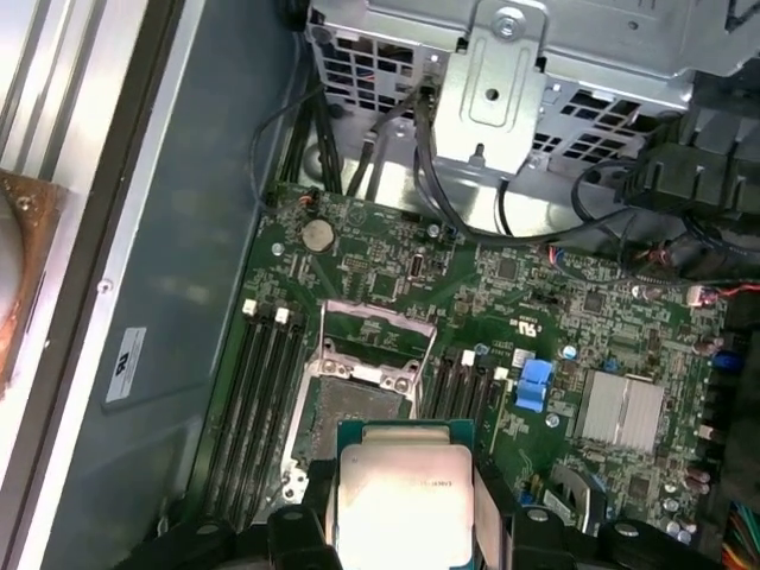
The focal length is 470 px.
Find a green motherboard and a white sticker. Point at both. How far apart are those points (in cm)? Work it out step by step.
Green motherboard: at (496, 305), depth ≈ 30.0 cm
White sticker: at (120, 388), depth ≈ 18.8 cm
Difference across the image ≈ 18.2 cm
Depth difference = 30.0 - 18.8 = 11.2 cm
Straight-line distance = √(difference across the image² + depth difference²) = √(18.2² + 11.2²) = 21.4 cm
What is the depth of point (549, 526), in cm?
10.4
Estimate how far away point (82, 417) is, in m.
0.149
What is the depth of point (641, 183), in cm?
23.5
